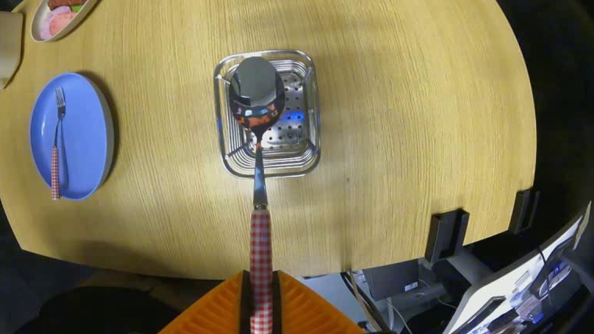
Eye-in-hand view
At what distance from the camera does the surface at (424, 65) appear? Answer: 25.2cm
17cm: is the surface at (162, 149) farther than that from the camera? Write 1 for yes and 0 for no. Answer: 1
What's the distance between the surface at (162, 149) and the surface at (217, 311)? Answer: 24.8cm
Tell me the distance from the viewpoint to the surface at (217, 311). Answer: 9.4cm
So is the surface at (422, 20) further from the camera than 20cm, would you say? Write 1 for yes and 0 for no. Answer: 1
